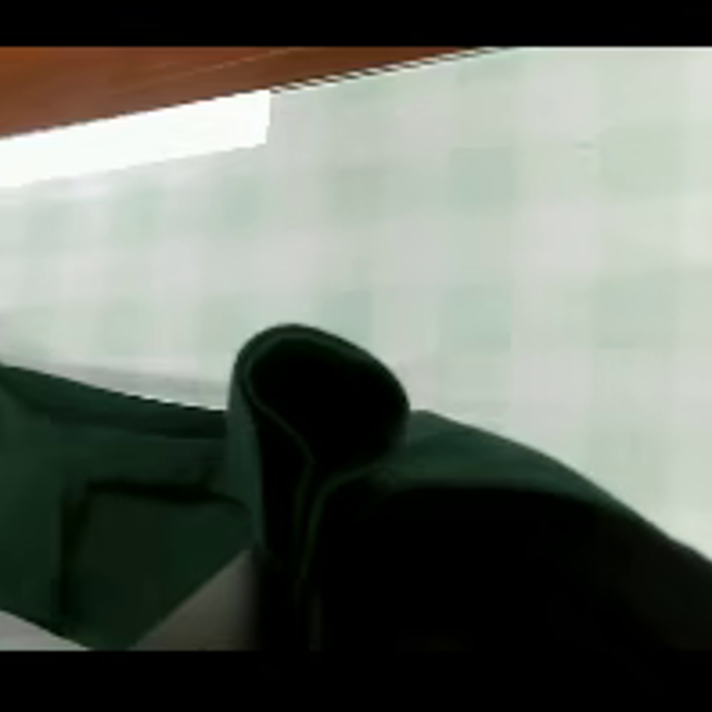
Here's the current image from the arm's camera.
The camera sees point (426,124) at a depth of 490 mm.
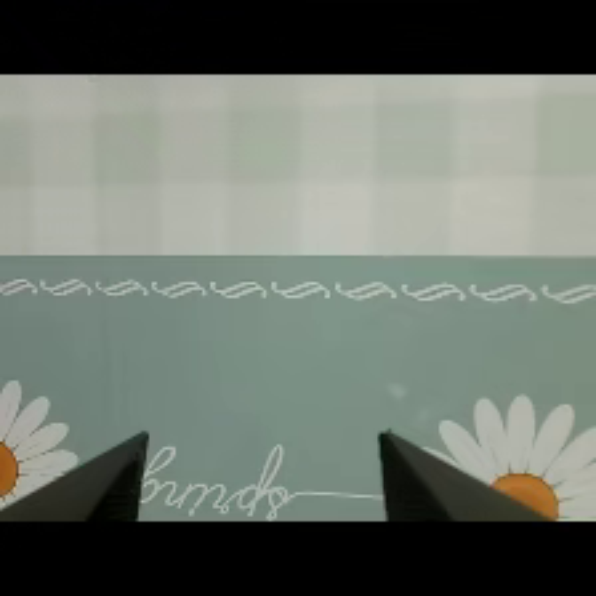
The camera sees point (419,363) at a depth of 334 mm.
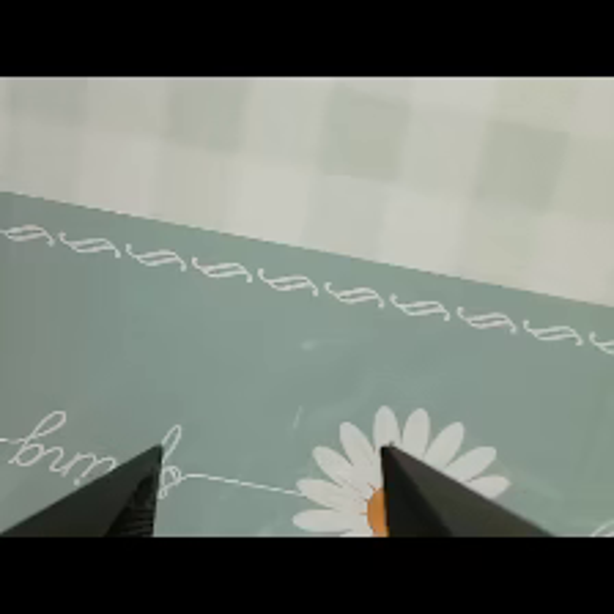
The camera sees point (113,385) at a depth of 352 mm.
